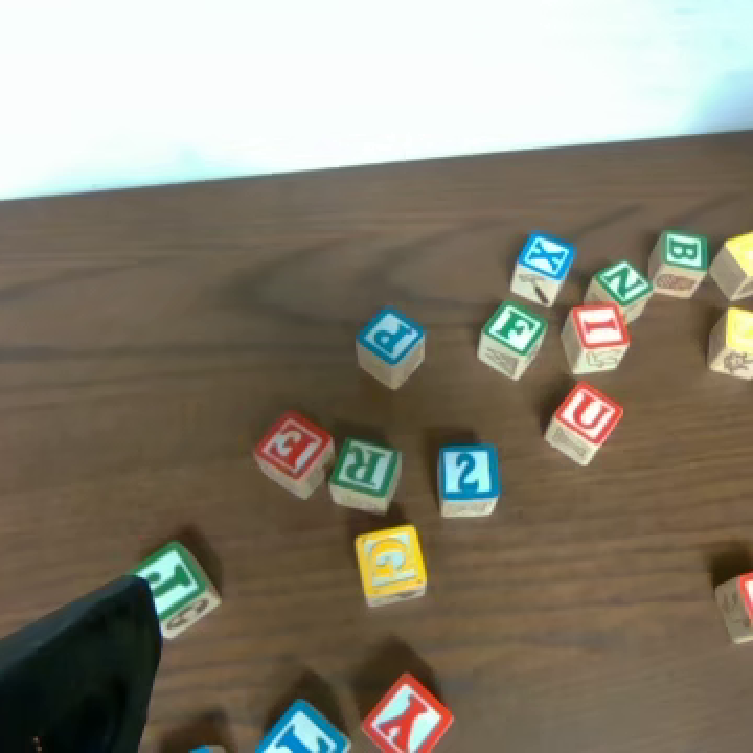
Should the gripper translate right or left in the image frame to increase separation from the blue-edged block at (x=298, y=722)? Format: JSON
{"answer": "right"}

Going by the photo, to move the yellow block at (x=749, y=327) to where the red-edged block at (x=293, y=452) is, would you go right or left? Format: JSON
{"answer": "left"}

Using the yellow block at (x=749, y=327) as the anchor, which vertical direction in the image is the red-edged block at (x=293, y=452)? Answer up or down. Format: JSON
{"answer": "down"}

With respect to the picture, does the red-edged block at (x=293, y=452) head down or up to reach the blue-edged block at (x=298, y=722)? Format: JSON
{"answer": "down"}

